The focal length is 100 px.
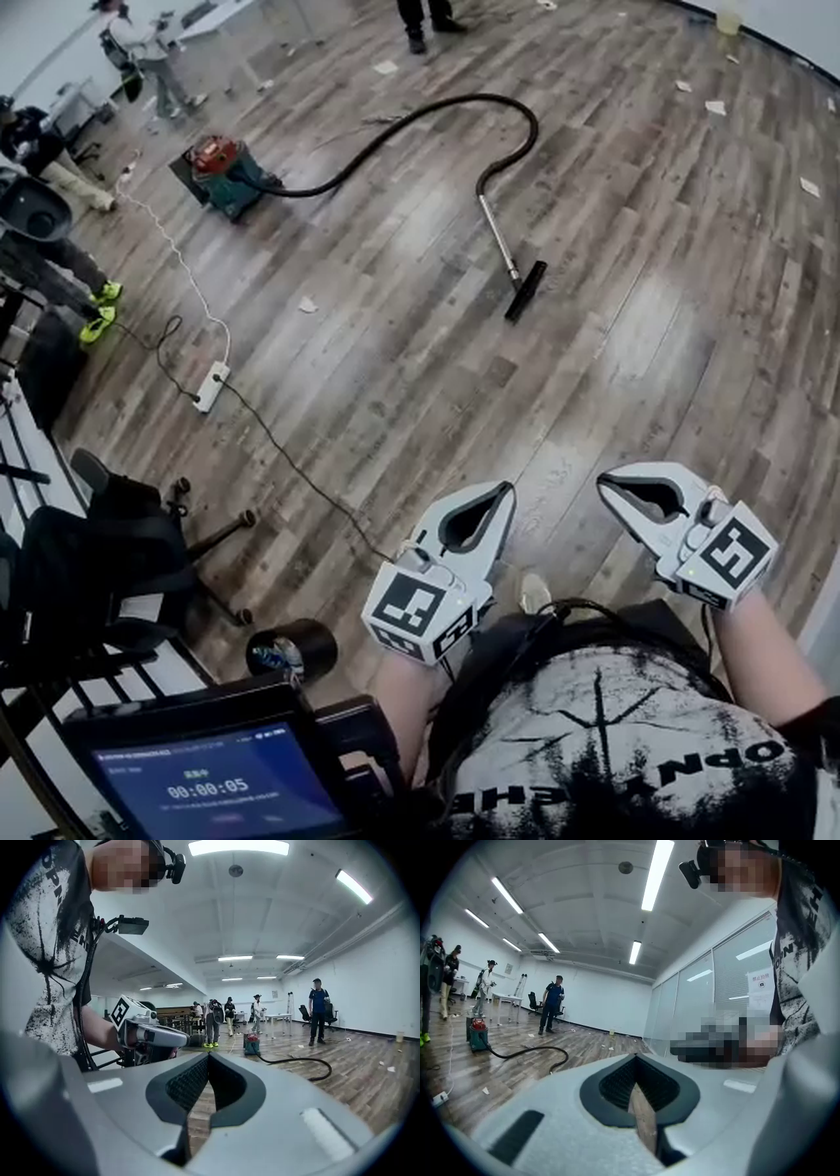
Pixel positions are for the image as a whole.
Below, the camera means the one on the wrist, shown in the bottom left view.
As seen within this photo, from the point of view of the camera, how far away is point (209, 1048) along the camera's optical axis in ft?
8.623

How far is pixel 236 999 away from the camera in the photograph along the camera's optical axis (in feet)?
18.684

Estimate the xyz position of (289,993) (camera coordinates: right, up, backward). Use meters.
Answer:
(4.777, 0.673, -4.959)

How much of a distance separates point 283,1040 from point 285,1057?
3.909 ft

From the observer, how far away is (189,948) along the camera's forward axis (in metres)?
3.801

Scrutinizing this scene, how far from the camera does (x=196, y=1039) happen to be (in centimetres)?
308.1

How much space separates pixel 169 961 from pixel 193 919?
1.516m

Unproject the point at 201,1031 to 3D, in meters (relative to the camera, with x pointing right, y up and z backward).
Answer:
(-0.350, -1.134, -4.000)

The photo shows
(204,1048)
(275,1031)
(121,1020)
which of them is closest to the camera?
(121,1020)

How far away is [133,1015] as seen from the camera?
7.87 inches

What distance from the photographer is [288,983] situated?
5065 mm

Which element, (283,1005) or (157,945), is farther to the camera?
(283,1005)

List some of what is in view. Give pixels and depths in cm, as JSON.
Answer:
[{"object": "vacuum cleaner", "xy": [252, 1045], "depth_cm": 197.3}]

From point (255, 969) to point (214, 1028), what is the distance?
4491mm

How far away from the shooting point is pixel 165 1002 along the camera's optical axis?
19.694ft

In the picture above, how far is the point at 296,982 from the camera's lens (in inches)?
177.05

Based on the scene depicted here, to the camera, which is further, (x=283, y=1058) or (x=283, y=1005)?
(x=283, y=1005)

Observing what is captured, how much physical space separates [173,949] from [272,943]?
3781 mm
